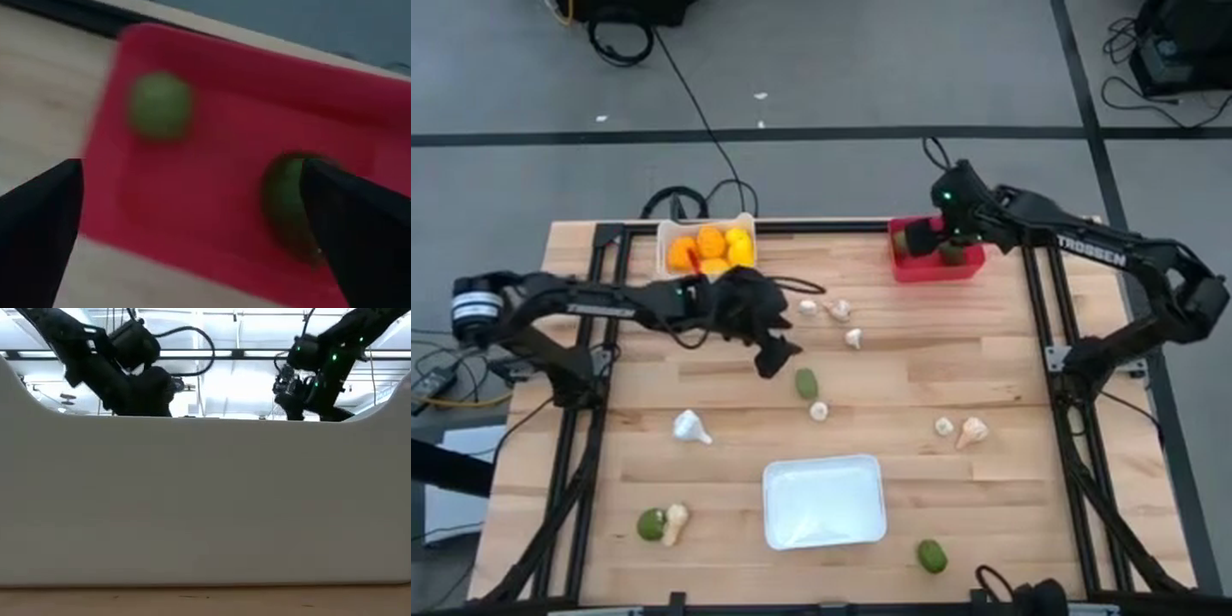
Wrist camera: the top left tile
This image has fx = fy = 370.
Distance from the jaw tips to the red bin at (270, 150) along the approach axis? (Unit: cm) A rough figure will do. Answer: roughly 13 centimeters
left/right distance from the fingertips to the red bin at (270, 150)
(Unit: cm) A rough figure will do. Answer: 6 centimeters to the right
